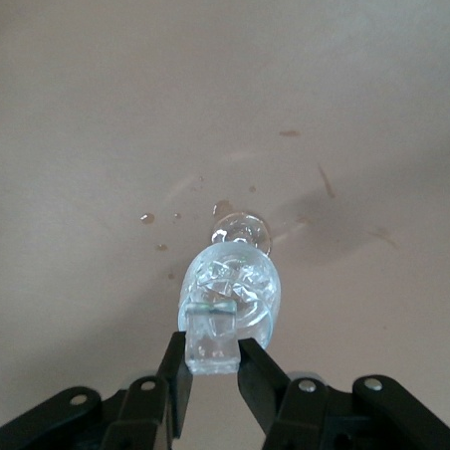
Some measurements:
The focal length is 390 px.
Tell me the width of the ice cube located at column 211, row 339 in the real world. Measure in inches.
0.8 in.

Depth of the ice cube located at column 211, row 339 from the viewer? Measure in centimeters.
14.4 cm.

